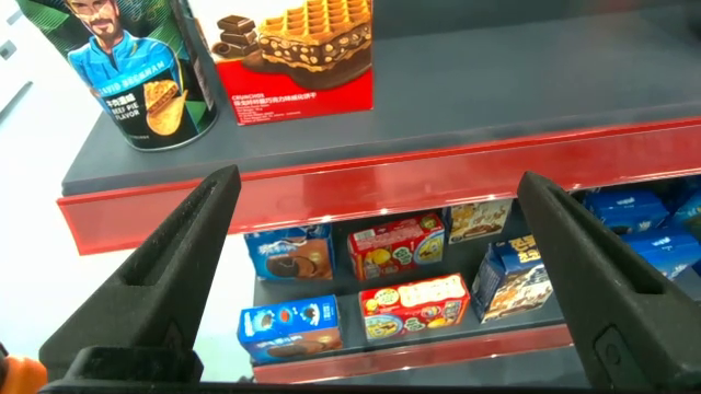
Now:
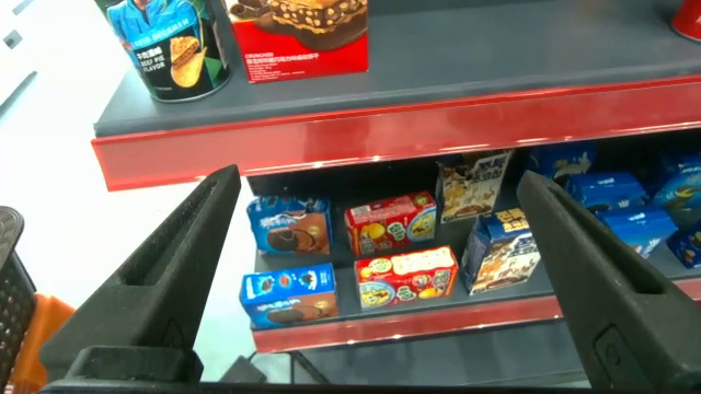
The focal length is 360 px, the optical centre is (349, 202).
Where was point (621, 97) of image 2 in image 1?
[665, 138]
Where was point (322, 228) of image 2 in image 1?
[324, 254]
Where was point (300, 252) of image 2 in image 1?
[301, 278]
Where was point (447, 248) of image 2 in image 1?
[457, 277]
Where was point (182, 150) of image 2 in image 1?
[162, 208]
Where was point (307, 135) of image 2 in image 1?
[305, 186]
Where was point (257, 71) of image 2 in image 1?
[247, 113]
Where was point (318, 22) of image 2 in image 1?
[314, 59]
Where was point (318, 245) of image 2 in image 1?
[320, 271]
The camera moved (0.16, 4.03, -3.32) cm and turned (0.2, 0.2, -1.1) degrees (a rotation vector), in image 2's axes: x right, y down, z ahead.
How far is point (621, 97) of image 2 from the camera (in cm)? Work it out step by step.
Same point in image 1: (665, 138)
Lens distortion: small
Corrected for the turn = (665, 138) rotated by (-0.2, -0.2, 1.1) degrees = (664, 146)
Shift in y = 146 - 97 = 49 px
Pixels from centre = 146 - 202 = -56 px
Depth = (focal length · move down - pixels from centre · move ahead) / shift = (360 · 4.03 - (-56) · (-3.32)) / 49 = (1450.8 - 185.92) / 49 = 1264.88 / 49 = 25.8 cm
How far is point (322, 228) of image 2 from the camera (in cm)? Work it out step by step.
Same point in image 1: (324, 254)
Lens distortion: small
Corrected for the turn = (324, 254) rotated by (-0.2, -0.2, 1.1) degrees = (322, 255)
Shift in y = 255 - 228 = 27 px
Pixels from centre = 255 - 202 = 53 px
Depth = (focal length · move down - pixels from centre · move ahead) / shift = (360 · 4.03 - 53 · (-3.32)) / 27 = (1450.8 - (-175.96)) / 27 = 1626.76 / 27 = 60.3 cm
